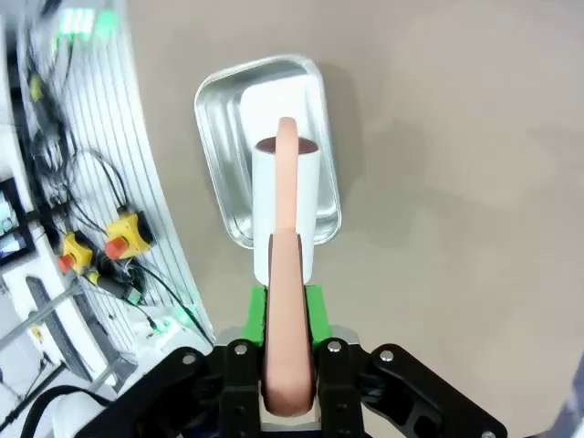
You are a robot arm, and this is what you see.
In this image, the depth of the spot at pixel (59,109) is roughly 61 centimeters.
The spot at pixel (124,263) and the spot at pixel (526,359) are 81 centimeters apart.
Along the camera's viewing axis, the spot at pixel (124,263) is 69 centimeters out.
